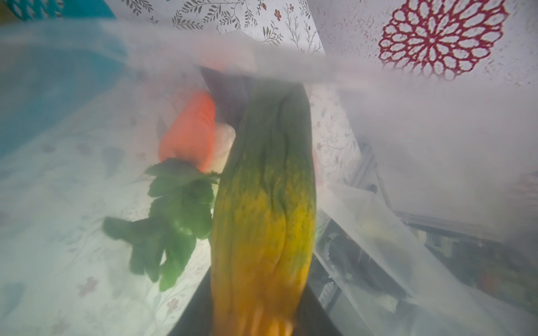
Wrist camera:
1. Quick one: in the hand's frame, is the long ridged yellow-green toy vegetable up or down from the tool line, and how far, in mm? A rough figure will do.
Up: 44 millimetres.
2. How far left/right must the TCP travel to sit in line with the long ridged yellow-green toy vegetable, in mm? A rough figure will do.
Right: 4 millimetres.
